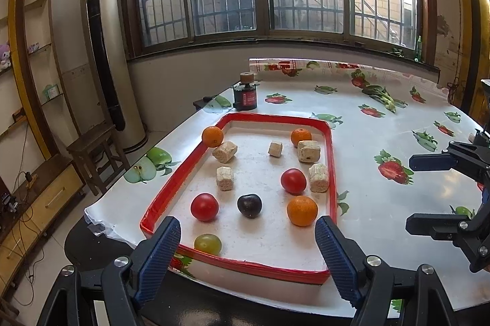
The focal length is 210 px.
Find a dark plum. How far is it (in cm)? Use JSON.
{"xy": [249, 205], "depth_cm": 23.2}
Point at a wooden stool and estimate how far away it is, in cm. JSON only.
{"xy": [91, 139], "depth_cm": 118.0}
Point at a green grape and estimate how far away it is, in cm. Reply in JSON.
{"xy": [208, 244], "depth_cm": 19.2}
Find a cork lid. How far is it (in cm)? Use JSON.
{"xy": [246, 77], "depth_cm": 47.1}
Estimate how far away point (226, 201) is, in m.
0.27
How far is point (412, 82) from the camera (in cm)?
58.8
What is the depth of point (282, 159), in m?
0.33
